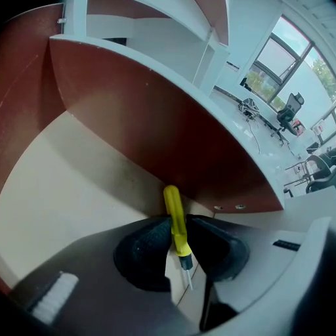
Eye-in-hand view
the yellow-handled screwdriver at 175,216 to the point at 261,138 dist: 2.128 metres
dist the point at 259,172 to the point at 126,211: 0.120 metres
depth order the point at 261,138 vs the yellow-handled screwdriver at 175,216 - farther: the point at 261,138
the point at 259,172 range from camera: 0.044 metres
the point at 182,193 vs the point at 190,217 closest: the point at 190,217
